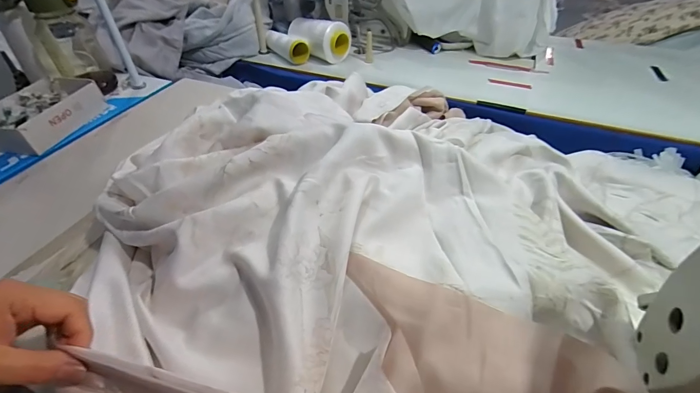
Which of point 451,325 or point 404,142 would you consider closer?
point 451,325

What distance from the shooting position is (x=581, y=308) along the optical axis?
0.32 metres

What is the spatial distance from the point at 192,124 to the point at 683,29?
1.46m

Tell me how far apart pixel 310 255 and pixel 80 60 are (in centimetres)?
82.8

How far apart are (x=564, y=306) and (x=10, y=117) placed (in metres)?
0.88

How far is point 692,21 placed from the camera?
1.08m

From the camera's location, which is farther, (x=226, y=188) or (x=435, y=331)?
(x=226, y=188)

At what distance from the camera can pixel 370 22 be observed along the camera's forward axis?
3.100 ft

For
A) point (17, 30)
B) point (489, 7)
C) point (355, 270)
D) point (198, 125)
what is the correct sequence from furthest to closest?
point (489, 7) > point (17, 30) > point (198, 125) > point (355, 270)

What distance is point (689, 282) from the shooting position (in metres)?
0.23

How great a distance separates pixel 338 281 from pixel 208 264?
0.14 m

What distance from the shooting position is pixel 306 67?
84.9 centimetres

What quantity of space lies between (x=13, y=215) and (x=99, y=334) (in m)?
0.33

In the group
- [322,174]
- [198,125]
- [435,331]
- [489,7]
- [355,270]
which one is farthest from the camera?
[489,7]

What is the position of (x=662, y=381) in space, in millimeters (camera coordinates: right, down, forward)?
(210, 125, 238)

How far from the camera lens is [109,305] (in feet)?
1.04

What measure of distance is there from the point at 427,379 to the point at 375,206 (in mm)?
169

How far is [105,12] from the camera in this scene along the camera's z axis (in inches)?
25.86

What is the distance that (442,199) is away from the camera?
41.1 centimetres

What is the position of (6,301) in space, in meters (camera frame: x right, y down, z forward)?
(-0.227, 0.070, 0.224)

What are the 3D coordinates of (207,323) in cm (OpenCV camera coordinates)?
(-13.0, 11.5, 31.3)

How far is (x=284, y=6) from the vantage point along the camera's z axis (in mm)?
921

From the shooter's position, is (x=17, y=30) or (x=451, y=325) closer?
(x=451, y=325)
